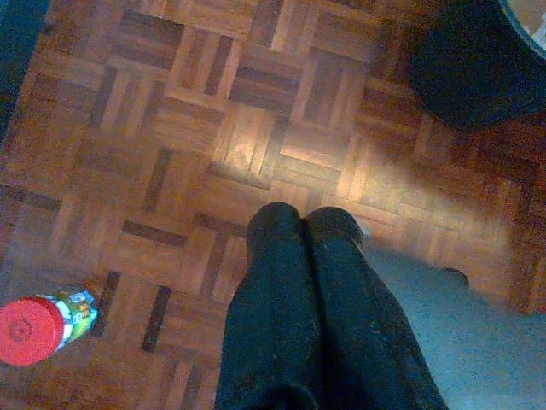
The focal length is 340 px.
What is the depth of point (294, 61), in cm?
65.6
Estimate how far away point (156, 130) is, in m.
0.648
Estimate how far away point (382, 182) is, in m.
0.647
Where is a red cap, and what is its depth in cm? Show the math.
Position in the image: (38, 326)
Endpoints: (31, 296), (31, 363)
Apparent span = 363 - 296 = 67 px
Physical span ≈ 9.6 cm
Distance from the camera = focal length * physical span / apparent span = 340 * 9.6 / 67 = 48.7 cm
